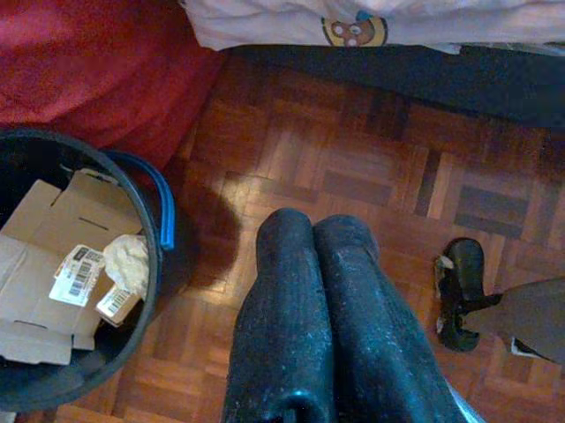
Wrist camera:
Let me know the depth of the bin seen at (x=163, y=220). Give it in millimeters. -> That's 404 mm.
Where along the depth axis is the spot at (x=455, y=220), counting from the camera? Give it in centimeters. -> Somewhere near 66.4 cm.
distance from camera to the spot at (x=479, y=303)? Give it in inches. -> It's about 22.5 in away.
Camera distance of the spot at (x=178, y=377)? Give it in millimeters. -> 679 mm from the camera.
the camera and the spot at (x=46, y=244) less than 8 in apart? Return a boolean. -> False
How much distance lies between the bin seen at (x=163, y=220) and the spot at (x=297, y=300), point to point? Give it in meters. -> Somewhere around 0.371 m.
